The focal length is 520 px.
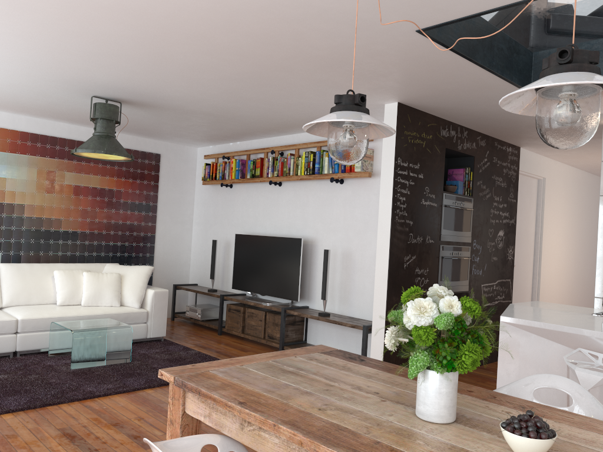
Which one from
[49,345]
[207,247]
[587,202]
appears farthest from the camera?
[587,202]

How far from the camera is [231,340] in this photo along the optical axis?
623 cm

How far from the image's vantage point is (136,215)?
23.3 ft

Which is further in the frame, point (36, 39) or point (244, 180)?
point (244, 180)

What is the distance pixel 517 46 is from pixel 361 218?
2257mm

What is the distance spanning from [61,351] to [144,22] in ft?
11.1

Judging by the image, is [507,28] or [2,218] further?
[2,218]

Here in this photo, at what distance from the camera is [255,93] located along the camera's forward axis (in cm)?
452

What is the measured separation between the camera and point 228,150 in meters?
7.20

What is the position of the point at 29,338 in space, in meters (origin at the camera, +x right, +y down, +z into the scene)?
(-2.55, 1.06, 4.89)

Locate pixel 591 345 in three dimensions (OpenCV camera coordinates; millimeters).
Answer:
(1660, 686, 2990)

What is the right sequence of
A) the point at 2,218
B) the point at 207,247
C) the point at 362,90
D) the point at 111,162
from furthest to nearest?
1. the point at 207,247
2. the point at 111,162
3. the point at 2,218
4. the point at 362,90

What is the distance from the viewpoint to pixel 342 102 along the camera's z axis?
206 centimetres

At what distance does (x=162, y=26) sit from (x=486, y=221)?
13.1ft

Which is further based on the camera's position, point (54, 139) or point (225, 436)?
point (54, 139)

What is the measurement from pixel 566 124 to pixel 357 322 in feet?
12.7

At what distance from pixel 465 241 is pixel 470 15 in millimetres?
3033

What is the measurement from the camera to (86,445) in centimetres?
308

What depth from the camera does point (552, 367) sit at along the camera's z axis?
3.15m

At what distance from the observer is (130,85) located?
4.50 meters

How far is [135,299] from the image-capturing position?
569 centimetres

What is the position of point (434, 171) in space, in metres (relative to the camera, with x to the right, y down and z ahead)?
(1.26, -0.51, 4.94)

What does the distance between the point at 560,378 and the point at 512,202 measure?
3.93 metres
